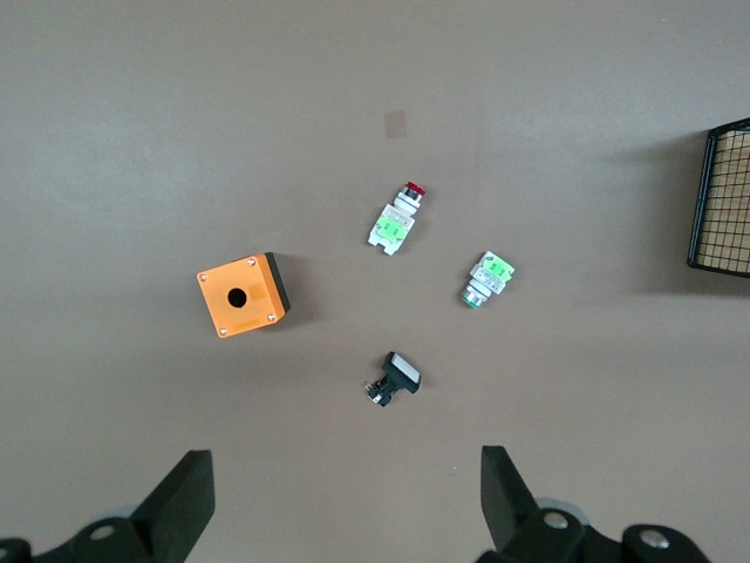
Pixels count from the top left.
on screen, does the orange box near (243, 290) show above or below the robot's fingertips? above
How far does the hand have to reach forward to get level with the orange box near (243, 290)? 33.2 centimeters
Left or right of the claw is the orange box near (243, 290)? left
